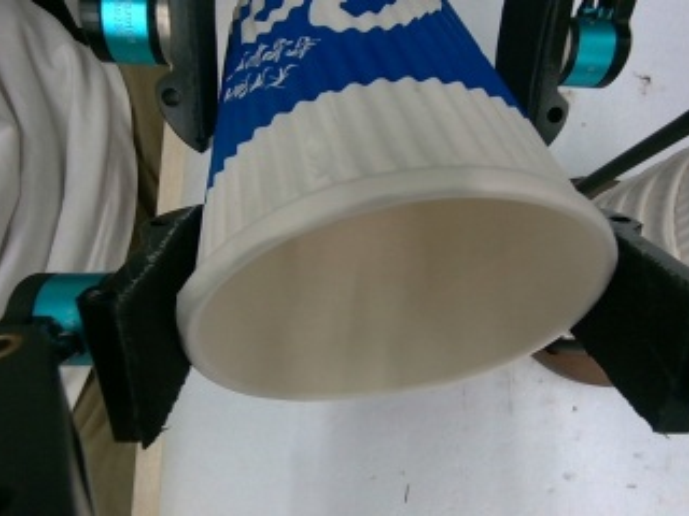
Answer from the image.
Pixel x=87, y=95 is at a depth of 307 mm.
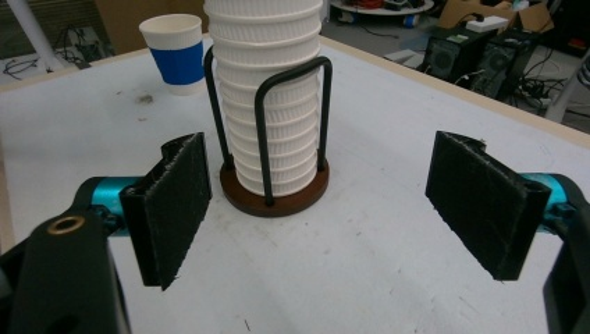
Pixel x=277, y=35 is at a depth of 181 mm.
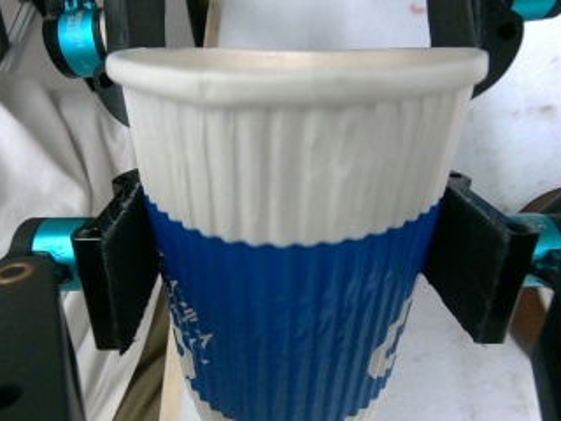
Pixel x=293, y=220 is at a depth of 61 mm.
